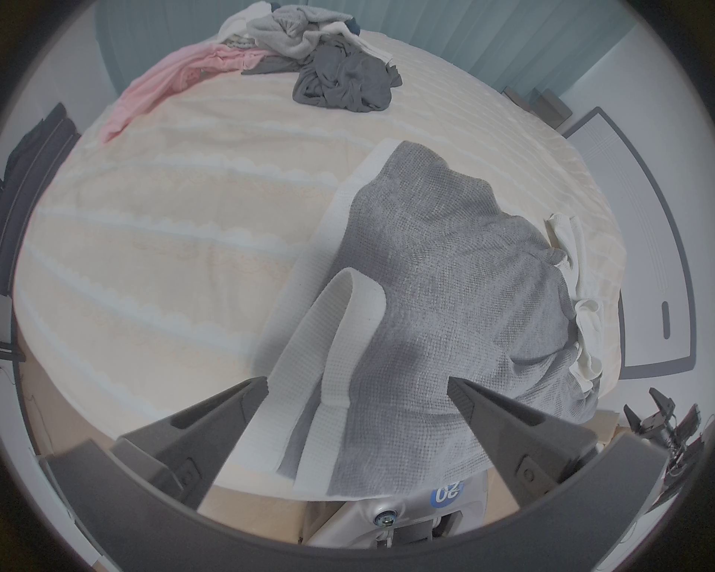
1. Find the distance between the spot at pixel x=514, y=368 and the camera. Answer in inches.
Maybe 5.8 inches.
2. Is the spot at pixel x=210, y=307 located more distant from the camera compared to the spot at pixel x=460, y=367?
No.
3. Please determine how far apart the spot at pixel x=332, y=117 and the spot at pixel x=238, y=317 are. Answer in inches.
About 10.2 inches.
